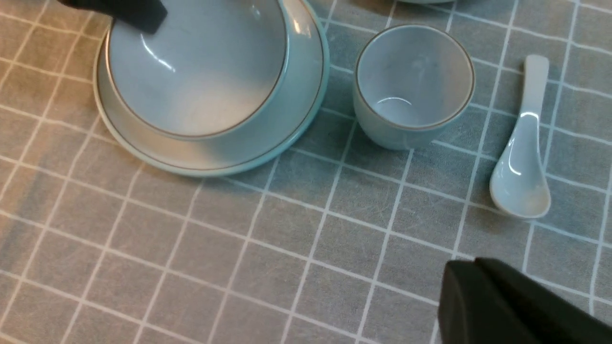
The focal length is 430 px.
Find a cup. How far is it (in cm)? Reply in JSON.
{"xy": [415, 77], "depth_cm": 31.8}
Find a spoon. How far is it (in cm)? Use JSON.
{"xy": [519, 190], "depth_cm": 31.3}
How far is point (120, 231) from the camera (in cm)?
32.3
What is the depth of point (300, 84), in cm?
33.3
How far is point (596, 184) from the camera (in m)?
0.325
